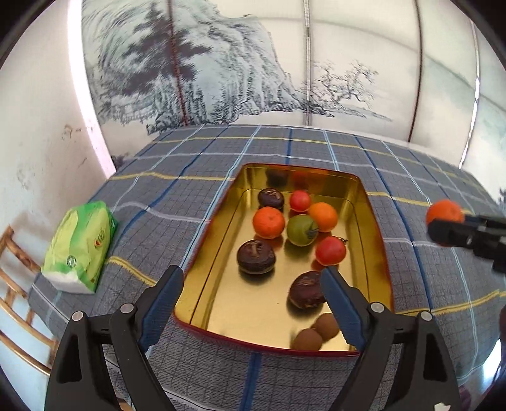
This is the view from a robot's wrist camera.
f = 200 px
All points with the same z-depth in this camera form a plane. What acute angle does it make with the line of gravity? approximately 40 degrees
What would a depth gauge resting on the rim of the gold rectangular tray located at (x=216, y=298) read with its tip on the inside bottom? approximately 0.044 m
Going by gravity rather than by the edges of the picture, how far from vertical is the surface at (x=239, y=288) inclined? approximately 89 degrees
